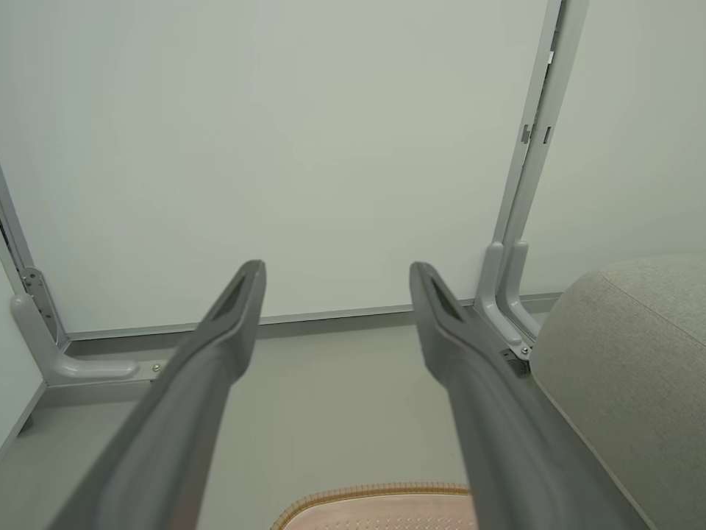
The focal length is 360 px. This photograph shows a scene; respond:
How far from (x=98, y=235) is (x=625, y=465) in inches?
34.98

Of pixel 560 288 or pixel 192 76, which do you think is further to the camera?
pixel 560 288

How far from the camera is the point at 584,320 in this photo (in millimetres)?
557

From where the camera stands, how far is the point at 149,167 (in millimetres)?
593

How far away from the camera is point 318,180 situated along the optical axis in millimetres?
685

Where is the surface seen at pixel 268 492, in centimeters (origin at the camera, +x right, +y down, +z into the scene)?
(-13.0, 35.4, 55.5)

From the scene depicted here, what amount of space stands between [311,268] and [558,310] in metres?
0.46

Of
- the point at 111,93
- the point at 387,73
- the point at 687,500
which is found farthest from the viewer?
the point at 387,73

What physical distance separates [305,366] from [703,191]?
3.586 ft

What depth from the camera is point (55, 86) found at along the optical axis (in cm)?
50.1

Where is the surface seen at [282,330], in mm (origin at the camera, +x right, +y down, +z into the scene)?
(-174, 160, 884)

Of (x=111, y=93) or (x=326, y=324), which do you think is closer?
(x=111, y=93)

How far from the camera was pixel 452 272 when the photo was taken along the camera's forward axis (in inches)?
34.21

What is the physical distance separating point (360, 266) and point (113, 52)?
1.915 feet

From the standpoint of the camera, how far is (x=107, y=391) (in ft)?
2.15

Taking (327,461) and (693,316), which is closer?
(693,316)

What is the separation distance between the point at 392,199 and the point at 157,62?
479mm

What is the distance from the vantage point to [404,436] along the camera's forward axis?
2.175 feet

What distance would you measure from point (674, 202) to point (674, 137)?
0.593ft

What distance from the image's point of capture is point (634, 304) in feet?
1.65

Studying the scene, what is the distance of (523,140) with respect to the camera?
756 millimetres

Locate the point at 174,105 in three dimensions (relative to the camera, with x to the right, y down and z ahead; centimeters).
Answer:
(-29.1, -26.1, 56.0)

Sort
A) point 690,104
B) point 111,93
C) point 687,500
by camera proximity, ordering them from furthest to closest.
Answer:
point 690,104
point 111,93
point 687,500
